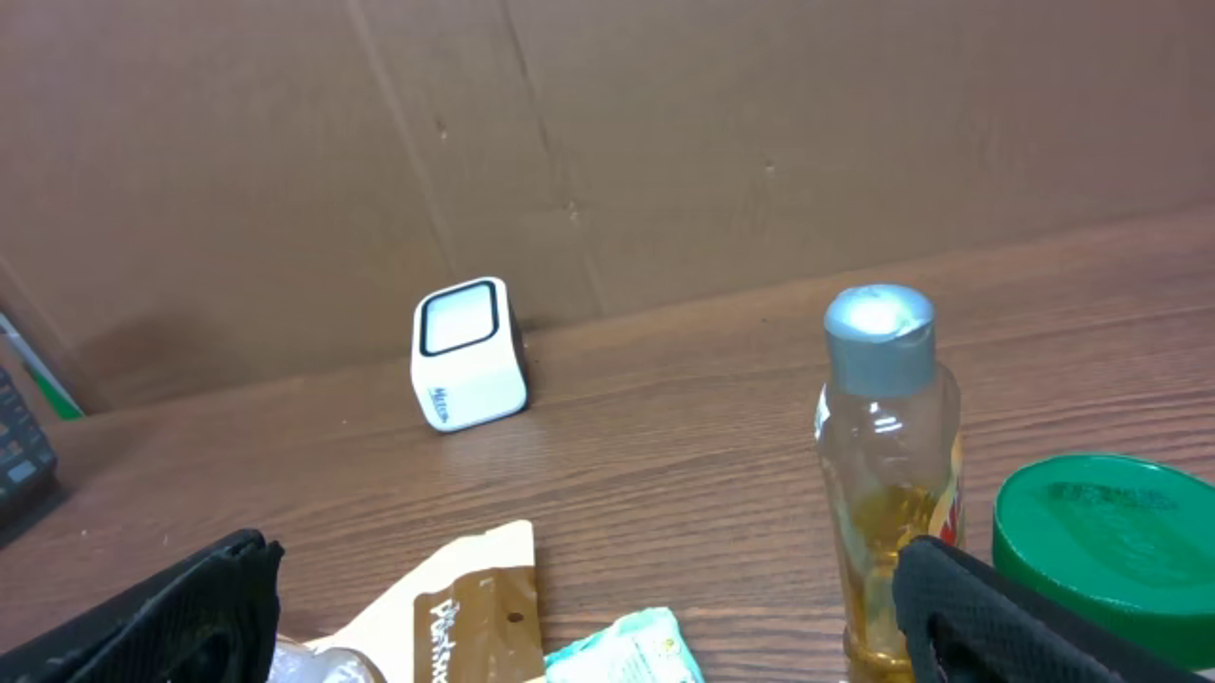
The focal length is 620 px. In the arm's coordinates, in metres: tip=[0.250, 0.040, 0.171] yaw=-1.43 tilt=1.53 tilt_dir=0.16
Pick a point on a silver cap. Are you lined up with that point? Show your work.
Silver cap: pixel (879, 325)
Spot straight below the gripper: below the picture
Gap right in the picture ≈ 0.076 m
Gap up in the picture ≈ 0.092 m
Picture right, in the arm's axes = (cos(yaw), sin(yaw)) = (cos(-1.43), sin(-1.43)) = (0.140, -0.990)
Picture up, in the arm's axes = (-sin(yaw), cos(yaw)) = (0.990, 0.140)
Move = gap right * picture right + gap up * picture up = 0.076 * (0.140, -0.990) + 0.092 * (0.990, 0.140) = (0.102, -0.062) m
Target = tip + move = (0.250, 0.040) + (0.102, -0.062) = (0.352, -0.022) m
Length of the move = sqrt(0.102^2 + (-0.062)^2) = 0.119 m
Lined up (within 0.02 m)? 0.119 >= 0.02, so no
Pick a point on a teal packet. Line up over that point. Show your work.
Teal packet: pixel (635, 653)
Spot straight below the gripper: below the picture
Gap right in the picture ≈ -0.033 m
Gap up in the picture ≈ 0.103 m
Picture right, in the arm's axes = (cos(yaw), sin(yaw)) = (cos(-1.43), sin(-1.43)) = (0.140, -0.990)
Picture up, in the arm's axes = (-sin(yaw), cos(yaw)) = (0.990, 0.140)
Move = gap right * picture right + gap up * picture up = -0.033 * (0.140, -0.990) + 0.103 * (0.990, 0.140) = (0.097, 0.047) m
Target = tip + move = (0.250, 0.040) + (0.097, 0.047) = (0.347, 0.087) m
Length of the move = sqrt(0.097^2 + 0.047^2) = 0.108 m
Lined up before the move (within 0.02 m)? 0.108 >= 0.02, so no
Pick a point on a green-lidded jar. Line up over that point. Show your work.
Green-lidded jar: pixel (1103, 539)
Spot straight below the gripper: below the picture
Gap right in the picture ≈ 0.128 m
Gap up in the picture ≈ 0.071 m
Picture right, in the arm's axes = (cos(yaw), sin(yaw)) = (cos(-1.43), sin(-1.43)) = (0.140, -0.990)
Picture up, in the arm's axes = (-sin(yaw), cos(yaw)) = (0.990, 0.140)
Move = gap right * picture right + gap up * picture up = 0.128 * (0.140, -0.990) + 0.071 * (0.990, 0.140) = (0.088, -0.117) m
Target = tip + move = (0.250, 0.040) + (0.088, -0.117) = (0.338, -0.077) m
Length of the move = sqrt(0.088^2 + (-0.117)^2) = 0.146 m
Lined up before the move (within 0.02 m)? 0.146 >= 0.02, so no
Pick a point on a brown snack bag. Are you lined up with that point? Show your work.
Brown snack bag: pixel (448, 628)
Spot straight below the gripper: below the picture
Gap right in the picture ≈ -0.120 m
Gap up in the picture ≈ 0.125 m
Picture right, in the arm's axes = (cos(yaw), sin(yaw)) = (cos(-1.43), sin(-1.43)) = (0.140, -0.990)
Picture up, in the arm's axes = (-sin(yaw), cos(yaw)) = (0.990, 0.140)
Move = gap right * picture right + gap up * picture up = -0.120 * (0.140, -0.990) + 0.125 * (0.990, 0.140) = (0.107, 0.136) m
Target = tip + move = (0.250, 0.040) + (0.107, 0.136) = (0.357, 0.176) m
Length of the move = sqrt(0.107^2 + 0.136^2) = 0.173 m
Lined up (within 0.02 m)? 0.173 >= 0.02, so no
